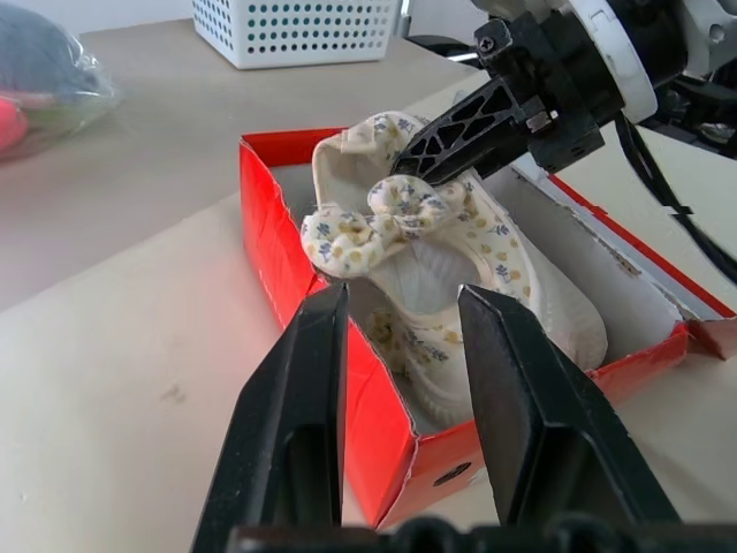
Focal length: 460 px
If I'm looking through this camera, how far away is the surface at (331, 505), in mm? 69
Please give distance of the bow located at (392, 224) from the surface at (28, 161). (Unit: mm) 287
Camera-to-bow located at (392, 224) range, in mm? 185
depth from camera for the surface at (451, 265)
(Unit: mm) 207
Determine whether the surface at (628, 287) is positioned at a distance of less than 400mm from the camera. yes
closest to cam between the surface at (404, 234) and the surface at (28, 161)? surface at (404, 234)
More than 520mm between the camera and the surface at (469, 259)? no
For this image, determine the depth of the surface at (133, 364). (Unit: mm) 204
